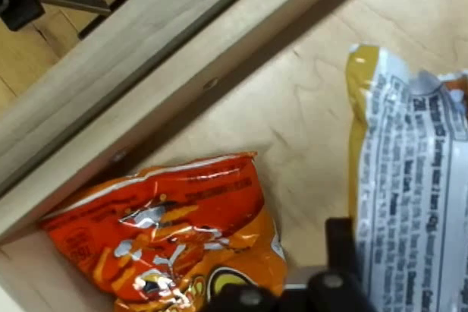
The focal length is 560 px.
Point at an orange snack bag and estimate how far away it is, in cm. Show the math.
Position in the image: (166, 234)
Opposite edges: (95, 284), (264, 201)
Apparent size = sqrt((264 - 95)^2 + (284 - 201)^2) = 188 px
Real size ≈ 9.7 cm
Depth = focal length * real size / apparent size = 560 * 9.7 / 188 = 28.9 cm
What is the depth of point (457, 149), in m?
0.136
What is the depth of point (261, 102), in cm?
30.4
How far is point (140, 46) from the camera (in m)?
0.204
